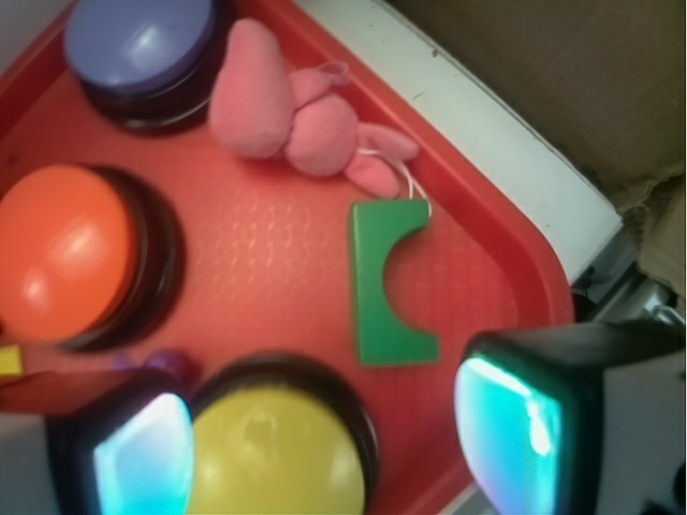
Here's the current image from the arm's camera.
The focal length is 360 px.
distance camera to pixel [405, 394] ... 15.7 cm
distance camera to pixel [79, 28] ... 14.6 cm
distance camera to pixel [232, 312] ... 16.3 cm
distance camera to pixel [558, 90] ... 15.9 cm
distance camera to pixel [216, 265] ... 16.5 cm
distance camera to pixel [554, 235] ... 16.6 cm
